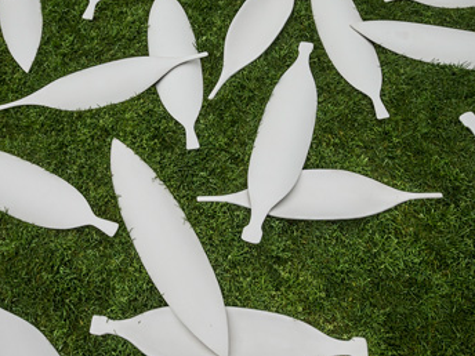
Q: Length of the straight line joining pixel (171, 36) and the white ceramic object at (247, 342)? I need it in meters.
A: Approx. 0.67 metres
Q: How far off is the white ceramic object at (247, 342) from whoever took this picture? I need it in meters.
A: Approx. 1.15 metres
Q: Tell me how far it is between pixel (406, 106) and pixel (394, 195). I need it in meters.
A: Approx. 0.21 metres
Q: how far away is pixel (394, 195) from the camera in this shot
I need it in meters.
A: Approx. 1.26 metres
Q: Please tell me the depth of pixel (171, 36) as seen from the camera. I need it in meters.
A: Approx. 1.41 metres
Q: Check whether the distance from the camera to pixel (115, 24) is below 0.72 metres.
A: No
